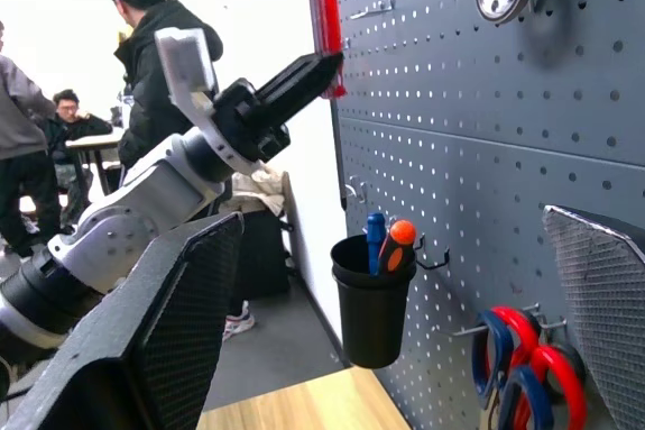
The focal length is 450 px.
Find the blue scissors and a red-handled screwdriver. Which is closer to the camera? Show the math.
Blue scissors: pixel (499, 384), depth ≈ 29.4 cm
Red-handled screwdriver: pixel (397, 249), depth ≈ 37.0 cm
Depths: 29.4 < 37.0
Closer: blue scissors
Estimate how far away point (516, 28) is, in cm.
28.1
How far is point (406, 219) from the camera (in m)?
0.50
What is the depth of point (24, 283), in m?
0.29
